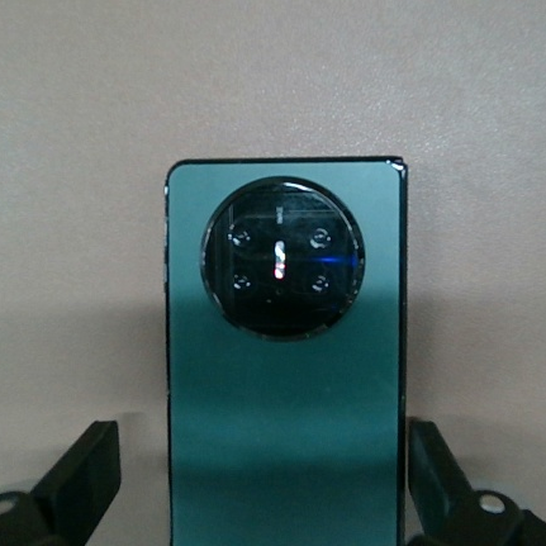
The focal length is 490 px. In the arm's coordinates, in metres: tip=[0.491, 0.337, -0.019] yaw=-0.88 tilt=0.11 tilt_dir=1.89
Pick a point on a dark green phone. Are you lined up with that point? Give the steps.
Dark green phone: pixel (285, 357)
Where the gripper would land: (264, 433)
Gap right in the picture ≈ 0.011 m
Gap up in the picture ≈ 0.032 m
Picture right, in the arm's axes = (cos(yaw), sin(yaw)) = (cos(-0.88), sin(-0.88)) = (0.637, -0.771)
Picture up, in the arm's axes = (-sin(yaw), cos(yaw)) = (0.771, 0.637)
Move = gap right * picture right + gap up * picture up = 0.011 * (0.637, -0.771) + 0.032 * (0.771, 0.637) = (0.032, 0.012) m
New position = tip + move = (0.491, 0.337) + (0.032, 0.012) = (0.523, 0.349) m
Distance to move = sqrt(0.032^2 + 0.012^2) = 0.034 m
Lined up (within 0.02 m)? 0.034 >= 0.02, so no
